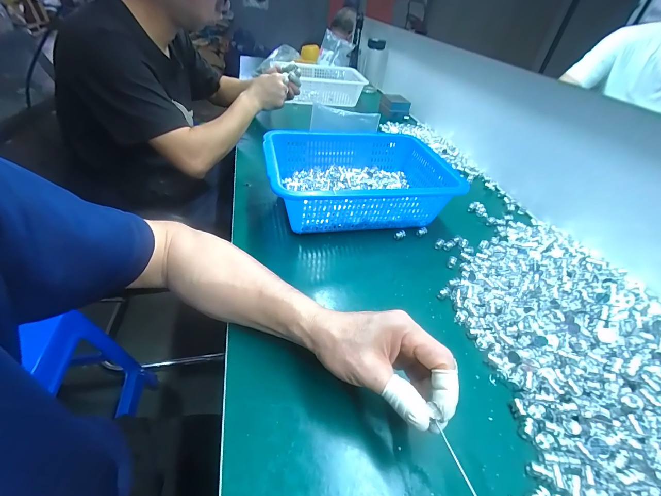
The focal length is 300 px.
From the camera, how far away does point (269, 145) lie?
1.641 feet

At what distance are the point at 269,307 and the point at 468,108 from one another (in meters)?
1.15

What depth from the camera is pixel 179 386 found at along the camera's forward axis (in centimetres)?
101.9

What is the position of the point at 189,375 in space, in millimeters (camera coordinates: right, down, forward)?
(-491, 444, 1048)

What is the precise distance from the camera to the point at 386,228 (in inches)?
19.91

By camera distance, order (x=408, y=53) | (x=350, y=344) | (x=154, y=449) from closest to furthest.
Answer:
(x=350, y=344), (x=154, y=449), (x=408, y=53)

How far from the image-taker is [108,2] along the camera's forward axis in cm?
58.1

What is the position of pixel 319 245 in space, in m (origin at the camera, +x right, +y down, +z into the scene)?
(-0.017, -0.004, 0.478)

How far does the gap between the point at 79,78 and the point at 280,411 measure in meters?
0.65

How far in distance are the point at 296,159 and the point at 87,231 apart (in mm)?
392

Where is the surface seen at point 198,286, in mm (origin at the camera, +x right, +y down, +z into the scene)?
(-142, 42, 323)

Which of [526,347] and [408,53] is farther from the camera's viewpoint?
[408,53]

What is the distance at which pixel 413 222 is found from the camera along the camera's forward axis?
50.8 cm

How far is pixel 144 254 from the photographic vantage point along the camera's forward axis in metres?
0.31

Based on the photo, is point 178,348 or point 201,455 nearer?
point 201,455

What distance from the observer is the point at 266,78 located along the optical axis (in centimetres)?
68.6

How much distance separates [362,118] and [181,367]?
100.8 cm

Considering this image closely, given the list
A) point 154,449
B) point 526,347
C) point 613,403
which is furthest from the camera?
point 154,449

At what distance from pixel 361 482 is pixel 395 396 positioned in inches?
3.33

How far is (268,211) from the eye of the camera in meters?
0.52

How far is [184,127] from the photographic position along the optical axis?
0.59 m

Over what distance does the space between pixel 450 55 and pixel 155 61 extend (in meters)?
0.78

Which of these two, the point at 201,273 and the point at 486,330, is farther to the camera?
the point at 486,330
